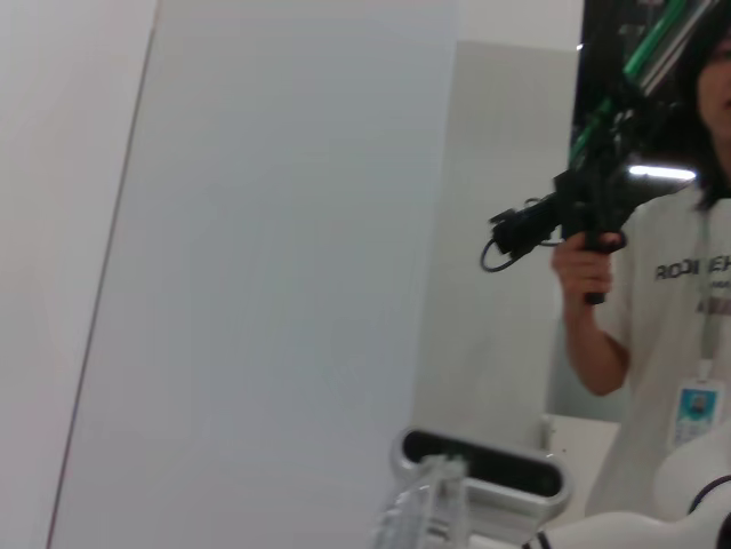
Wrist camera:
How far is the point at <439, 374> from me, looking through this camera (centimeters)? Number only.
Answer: 176.4
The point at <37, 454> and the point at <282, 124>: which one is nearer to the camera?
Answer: point at <37, 454>
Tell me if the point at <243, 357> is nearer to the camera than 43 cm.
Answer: no
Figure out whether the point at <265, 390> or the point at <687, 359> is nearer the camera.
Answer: point at <265, 390>
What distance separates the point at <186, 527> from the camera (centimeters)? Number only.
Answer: 76.4
